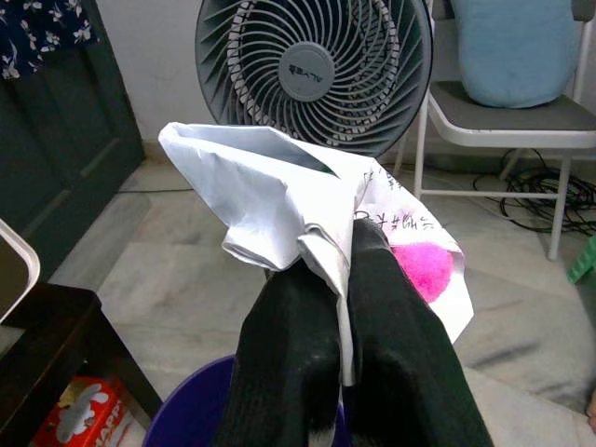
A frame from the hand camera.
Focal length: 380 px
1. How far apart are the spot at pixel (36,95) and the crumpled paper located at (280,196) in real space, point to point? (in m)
1.179 m
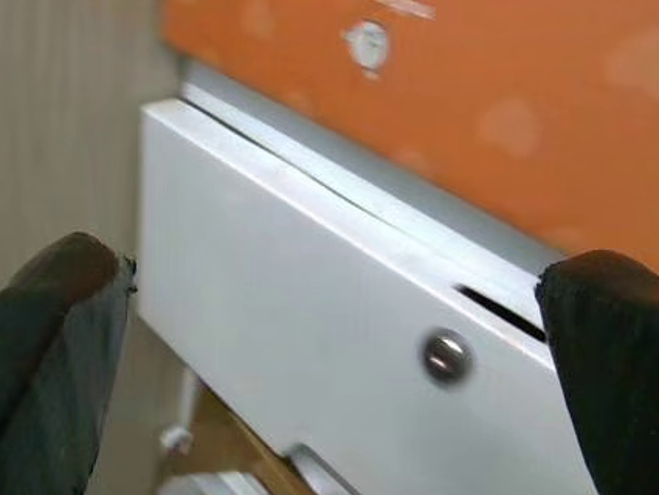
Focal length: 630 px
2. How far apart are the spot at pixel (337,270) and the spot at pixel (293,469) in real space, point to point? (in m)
0.168 m
